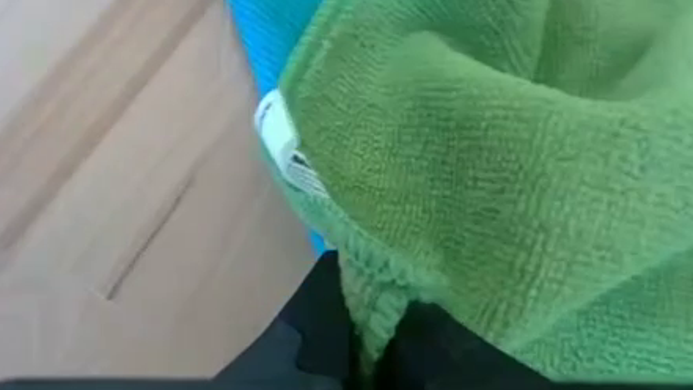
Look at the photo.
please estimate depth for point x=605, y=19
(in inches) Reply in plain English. The camera sees point x=605, y=19 at a depth of 5.6 inches.
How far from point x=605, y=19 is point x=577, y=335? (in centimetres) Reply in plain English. The actual distance between point x=577, y=335 and point x=605, y=19 is close to 8.2 centimetres.
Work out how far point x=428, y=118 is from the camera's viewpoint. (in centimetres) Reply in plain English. The range from the camera to point x=428, y=118 is 11.8 centimetres.
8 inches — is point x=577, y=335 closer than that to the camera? yes
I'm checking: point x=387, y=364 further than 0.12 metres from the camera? no
